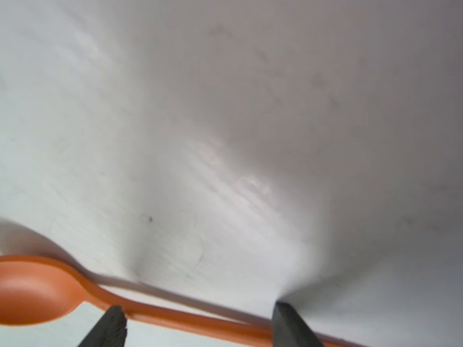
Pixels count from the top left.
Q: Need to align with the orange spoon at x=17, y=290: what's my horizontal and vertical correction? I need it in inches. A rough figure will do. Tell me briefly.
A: About 3 inches to the left and 0 inches up.
